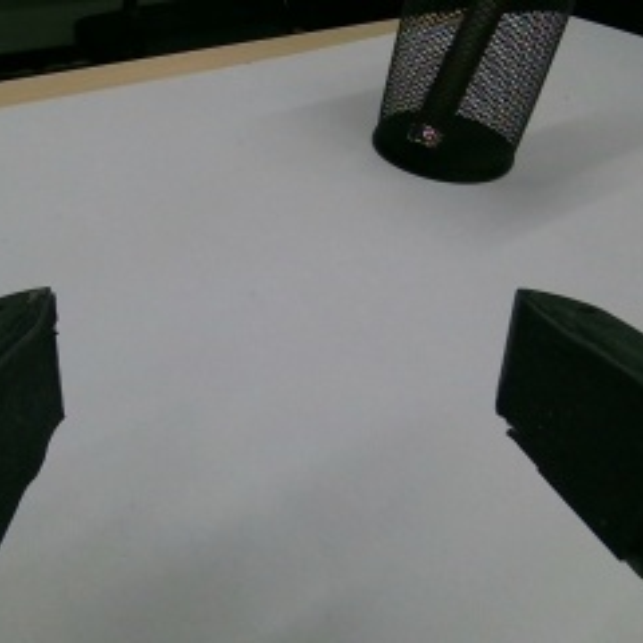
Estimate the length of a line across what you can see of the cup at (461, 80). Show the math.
True size ≈ 7.9 cm
Edges: (389, 63), (538, 98)
Apparent size = √((538 - 389)² + (98 - 63)²) = 153 px
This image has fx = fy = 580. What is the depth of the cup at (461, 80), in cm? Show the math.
Distance = focal length · true size / apparent size = 580 · 7.9 / 153 = 29.9 cm
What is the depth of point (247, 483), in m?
0.175
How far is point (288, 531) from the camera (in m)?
0.164
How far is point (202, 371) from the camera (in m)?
0.207
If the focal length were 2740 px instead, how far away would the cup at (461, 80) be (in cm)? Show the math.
Distance = focal length · true size / apparent size = 2740 · 7.9 / 153 = 141.5 cm
